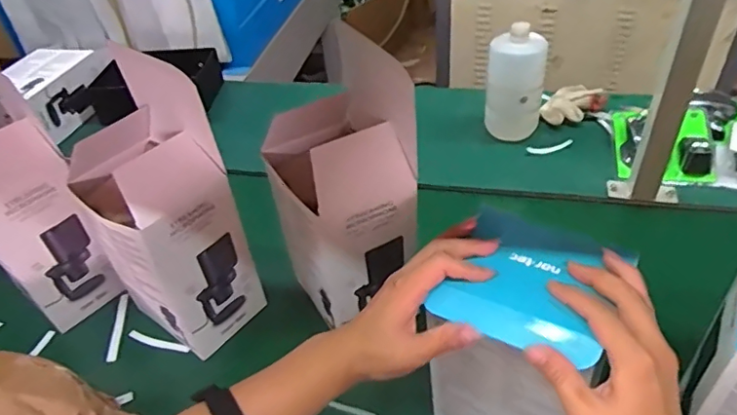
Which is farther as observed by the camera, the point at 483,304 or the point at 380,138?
the point at 380,138

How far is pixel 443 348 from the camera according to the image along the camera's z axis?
0.437 metres

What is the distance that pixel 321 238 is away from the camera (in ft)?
1.924

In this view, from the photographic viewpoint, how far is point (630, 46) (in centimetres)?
184.0

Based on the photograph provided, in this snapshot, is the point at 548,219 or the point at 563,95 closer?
the point at 548,219

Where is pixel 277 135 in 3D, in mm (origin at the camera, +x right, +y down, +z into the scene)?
(-109, -86, 649)

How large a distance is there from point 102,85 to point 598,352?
3.796 ft

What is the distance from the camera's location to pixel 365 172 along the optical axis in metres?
0.571

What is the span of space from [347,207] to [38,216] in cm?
39.7

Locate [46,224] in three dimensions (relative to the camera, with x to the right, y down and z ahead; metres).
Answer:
(-0.404, 0.021, 0.682)

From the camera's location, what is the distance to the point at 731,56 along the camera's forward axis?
6.272 ft

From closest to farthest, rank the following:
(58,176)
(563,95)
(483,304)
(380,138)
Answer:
(483,304) → (380,138) → (58,176) → (563,95)

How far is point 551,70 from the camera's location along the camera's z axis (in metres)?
1.980

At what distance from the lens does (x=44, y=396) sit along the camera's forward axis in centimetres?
55.7

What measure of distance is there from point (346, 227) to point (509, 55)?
0.520 meters

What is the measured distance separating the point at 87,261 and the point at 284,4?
1363 mm

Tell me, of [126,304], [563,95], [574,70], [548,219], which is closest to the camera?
[126,304]

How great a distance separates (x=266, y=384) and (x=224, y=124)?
2.692 feet

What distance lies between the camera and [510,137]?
40.12 inches

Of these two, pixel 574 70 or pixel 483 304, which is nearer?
pixel 483 304

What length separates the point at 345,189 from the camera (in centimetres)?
56.8

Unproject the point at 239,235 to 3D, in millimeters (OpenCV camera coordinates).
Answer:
(-160, 34, 674)

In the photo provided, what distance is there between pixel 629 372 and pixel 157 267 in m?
0.479
